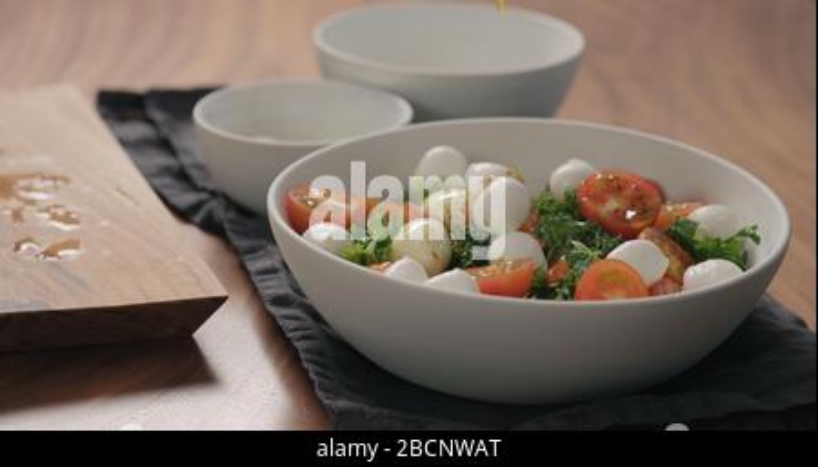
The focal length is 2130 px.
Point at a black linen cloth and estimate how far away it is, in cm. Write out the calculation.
Position in the image: (388, 400)
Endpoints: (99, 106), (813, 427)
Apparent size = √((813 − 99)² + (427 − 106)²) = 783 px
Real size ≈ 32.0 cm
Depth = focal length × real size / apparent size = 2130 × 32.0 / 783 = 87.0 cm
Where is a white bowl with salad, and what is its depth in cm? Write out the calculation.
Position in the image: (537, 271)
Endpoints: (279, 246), (780, 260)
Apparent size = √((780 − 279)² + (260 − 246)²) = 501 px
Real size ≈ 20.3 cm
Depth = focal length × real size / apparent size = 2130 × 20.3 / 501 = 86.3 cm
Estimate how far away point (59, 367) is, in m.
0.85
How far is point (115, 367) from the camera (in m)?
0.86
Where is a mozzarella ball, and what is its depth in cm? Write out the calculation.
Position in the image: (642, 258)
Endpoints: (617, 248), (666, 269)
Apparent size = √((666 − 617)² + (269 − 248)²) = 53 px
Real size ≈ 2.1 cm
Depth = focal length × real size / apparent size = 2130 × 2.1 / 53 = 84.4 cm
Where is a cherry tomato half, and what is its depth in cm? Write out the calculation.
Position in the image: (620, 202)
Endpoints: (578, 193), (658, 209)
Apparent size = √((658 − 578)² + (209 − 193)²) = 82 px
Real size ≈ 3.5 cm
Depth = focal length × real size / apparent size = 2130 × 3.5 / 82 = 90.9 cm
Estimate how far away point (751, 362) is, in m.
0.87
